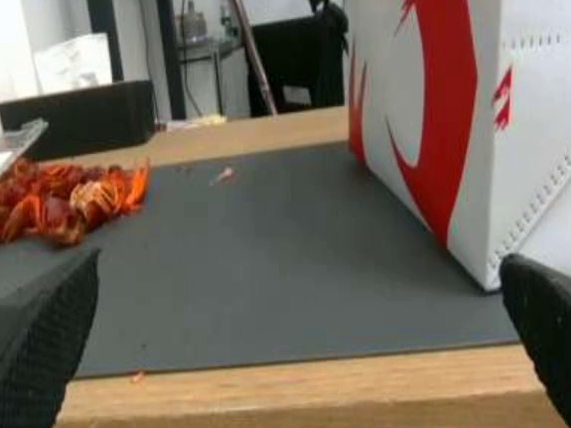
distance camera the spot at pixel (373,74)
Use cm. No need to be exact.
Its depth is about 37 cm.
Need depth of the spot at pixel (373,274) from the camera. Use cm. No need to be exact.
Estimated at 29 cm.
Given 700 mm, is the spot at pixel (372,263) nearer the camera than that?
yes
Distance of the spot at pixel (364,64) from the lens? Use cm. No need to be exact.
Somewhere near 39 cm.
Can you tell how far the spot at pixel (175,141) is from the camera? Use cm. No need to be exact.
Its depth is about 78 cm.
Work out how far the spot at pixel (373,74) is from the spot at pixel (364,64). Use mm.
That's roughly 23 mm.
